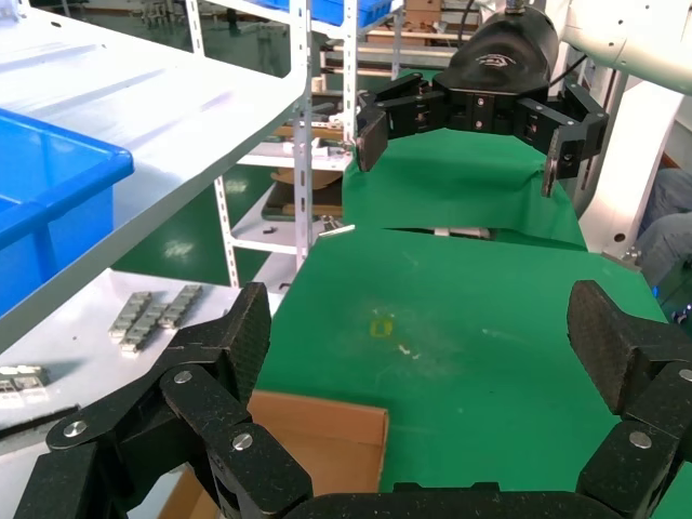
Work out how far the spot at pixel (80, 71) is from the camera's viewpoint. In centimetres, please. 67.1 cm.
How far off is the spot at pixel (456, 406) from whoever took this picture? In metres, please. Approximately 0.573 m.
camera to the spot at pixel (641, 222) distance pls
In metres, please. I'd say 1.960 m.
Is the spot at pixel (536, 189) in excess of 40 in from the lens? Yes.
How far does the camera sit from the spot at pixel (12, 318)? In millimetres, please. Roughly 287 mm from the viewpoint.
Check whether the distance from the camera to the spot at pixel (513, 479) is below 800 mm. Yes.
